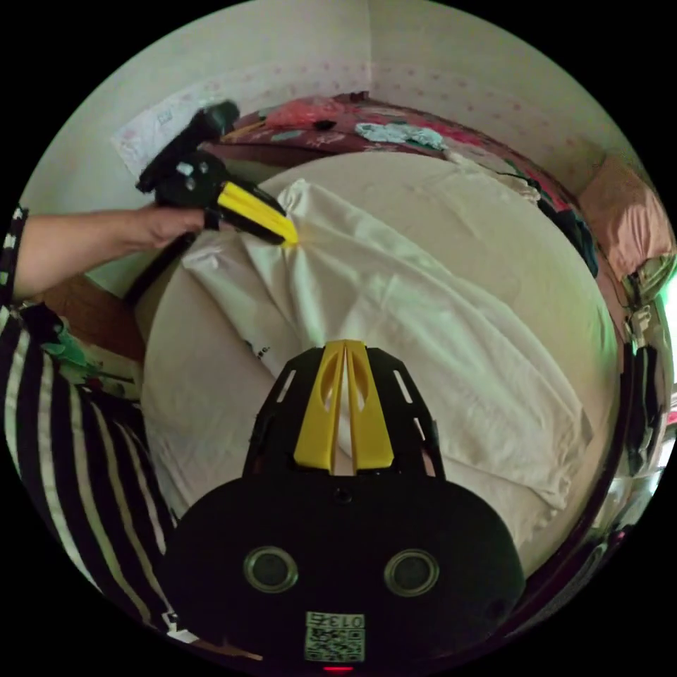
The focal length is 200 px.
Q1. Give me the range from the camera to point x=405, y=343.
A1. The depth is 7.6 inches.

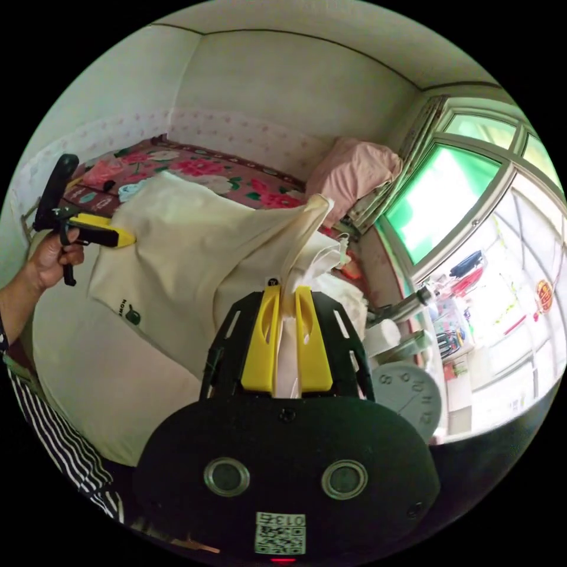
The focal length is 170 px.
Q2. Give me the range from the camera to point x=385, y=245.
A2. The depth is 42.4 inches.

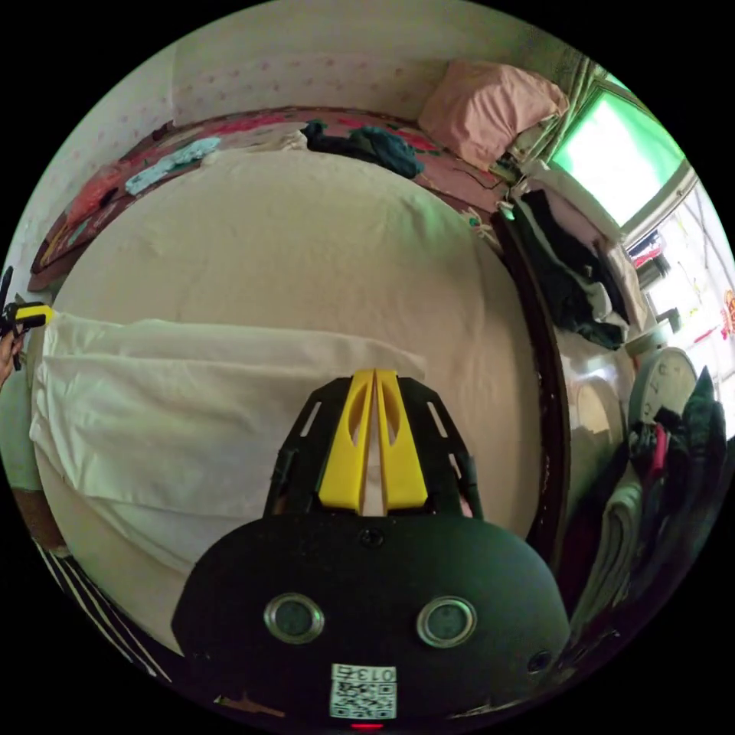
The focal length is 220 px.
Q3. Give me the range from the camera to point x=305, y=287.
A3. The depth is 8.6 inches.

